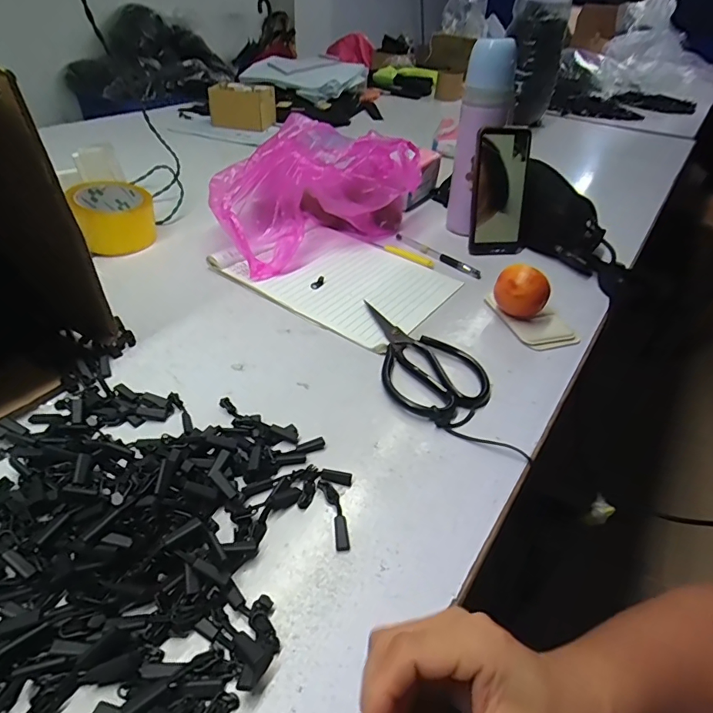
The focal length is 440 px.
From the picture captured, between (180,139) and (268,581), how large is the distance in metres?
0.988

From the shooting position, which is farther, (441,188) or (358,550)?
(441,188)

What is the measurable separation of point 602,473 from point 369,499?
188.2 cm

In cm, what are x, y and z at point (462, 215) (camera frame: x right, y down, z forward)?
(15.7, -20.9, 65.8)

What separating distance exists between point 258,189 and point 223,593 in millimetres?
461

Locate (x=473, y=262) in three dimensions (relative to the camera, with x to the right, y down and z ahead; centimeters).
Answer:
(16.2, -13.1, 61.6)

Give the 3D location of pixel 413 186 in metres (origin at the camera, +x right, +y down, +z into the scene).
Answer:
(0.083, -0.246, 0.645)

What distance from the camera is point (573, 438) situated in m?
1.950

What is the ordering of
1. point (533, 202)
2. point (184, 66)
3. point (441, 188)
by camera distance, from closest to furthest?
1. point (533, 202)
2. point (441, 188)
3. point (184, 66)

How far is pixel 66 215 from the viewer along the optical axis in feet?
1.158

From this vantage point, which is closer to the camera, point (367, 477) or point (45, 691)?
point (45, 691)

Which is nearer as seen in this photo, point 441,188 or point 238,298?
point 238,298

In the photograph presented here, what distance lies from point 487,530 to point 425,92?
160.7 centimetres

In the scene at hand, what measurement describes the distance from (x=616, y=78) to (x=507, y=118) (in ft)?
5.444

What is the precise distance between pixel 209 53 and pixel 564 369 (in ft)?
8.865

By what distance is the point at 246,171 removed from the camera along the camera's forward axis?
0.585m

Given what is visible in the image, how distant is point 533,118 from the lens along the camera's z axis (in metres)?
1.274

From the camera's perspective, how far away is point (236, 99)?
3.396ft

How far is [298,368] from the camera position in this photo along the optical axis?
440 millimetres

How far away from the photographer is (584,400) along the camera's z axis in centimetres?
188.1

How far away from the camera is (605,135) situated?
1.278 meters

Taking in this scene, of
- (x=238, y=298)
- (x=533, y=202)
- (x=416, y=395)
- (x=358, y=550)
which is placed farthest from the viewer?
(x=533, y=202)

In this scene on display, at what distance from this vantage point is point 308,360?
449 millimetres
